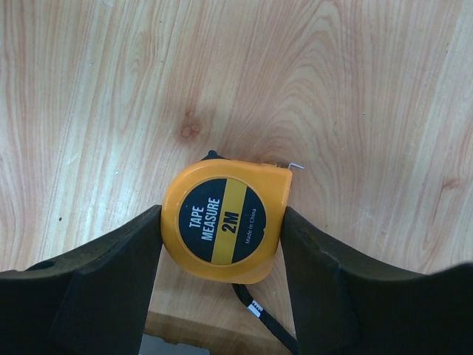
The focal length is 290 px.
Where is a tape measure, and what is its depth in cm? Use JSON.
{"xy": [224, 206], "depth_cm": 12.9}
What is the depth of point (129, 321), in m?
0.100
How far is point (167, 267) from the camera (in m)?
0.156
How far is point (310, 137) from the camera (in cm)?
15.0
